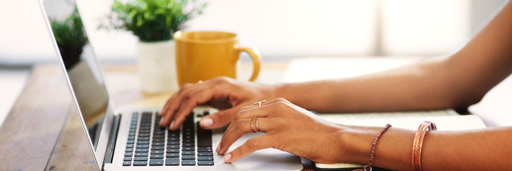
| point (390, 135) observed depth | 94cm |
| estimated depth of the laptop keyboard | 103cm |
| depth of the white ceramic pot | 127cm |
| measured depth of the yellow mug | 121cm |
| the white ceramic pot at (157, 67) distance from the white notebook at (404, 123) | 40cm |
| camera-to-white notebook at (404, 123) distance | 105cm |
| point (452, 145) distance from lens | 92cm |
